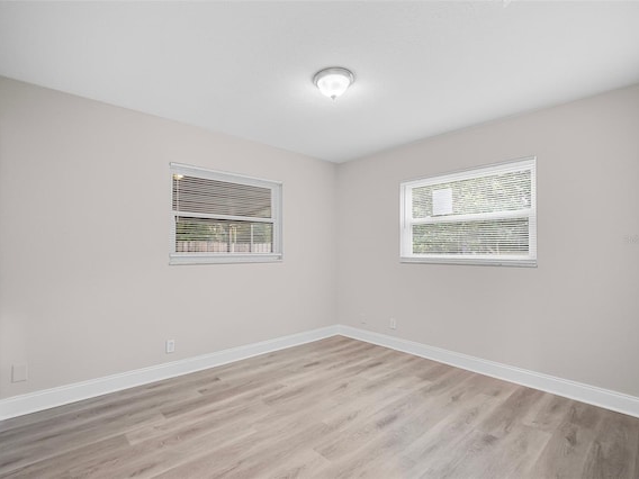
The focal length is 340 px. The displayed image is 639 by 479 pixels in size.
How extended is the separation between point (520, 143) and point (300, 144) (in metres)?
2.30

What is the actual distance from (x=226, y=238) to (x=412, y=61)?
2551mm

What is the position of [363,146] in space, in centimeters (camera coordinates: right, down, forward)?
(54, -115, 423)

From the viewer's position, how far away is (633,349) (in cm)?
270

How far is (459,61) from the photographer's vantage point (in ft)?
7.77

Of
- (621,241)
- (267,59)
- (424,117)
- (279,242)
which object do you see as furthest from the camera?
(279,242)

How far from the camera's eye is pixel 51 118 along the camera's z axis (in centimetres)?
261

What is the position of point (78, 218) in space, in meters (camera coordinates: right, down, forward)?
(-2.01, -0.17, 2.72)

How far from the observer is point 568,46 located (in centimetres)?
222

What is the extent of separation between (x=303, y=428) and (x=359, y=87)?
260 centimetres

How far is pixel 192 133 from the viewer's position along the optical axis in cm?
346

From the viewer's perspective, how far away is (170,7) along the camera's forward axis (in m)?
1.80

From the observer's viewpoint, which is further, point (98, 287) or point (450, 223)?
point (450, 223)

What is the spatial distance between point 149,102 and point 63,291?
5.72ft

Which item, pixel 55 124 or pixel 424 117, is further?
pixel 424 117

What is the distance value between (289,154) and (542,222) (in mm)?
2877

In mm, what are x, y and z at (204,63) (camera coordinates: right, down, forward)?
(-808, -1229, 2325)

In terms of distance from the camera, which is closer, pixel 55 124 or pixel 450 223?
pixel 55 124

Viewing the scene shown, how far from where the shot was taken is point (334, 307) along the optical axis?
497cm

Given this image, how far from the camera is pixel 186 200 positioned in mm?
3460

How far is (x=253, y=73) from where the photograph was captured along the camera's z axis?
2479 millimetres

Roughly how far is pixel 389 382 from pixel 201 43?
313cm

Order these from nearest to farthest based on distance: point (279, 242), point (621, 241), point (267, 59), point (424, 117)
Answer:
point (267, 59)
point (621, 241)
point (424, 117)
point (279, 242)
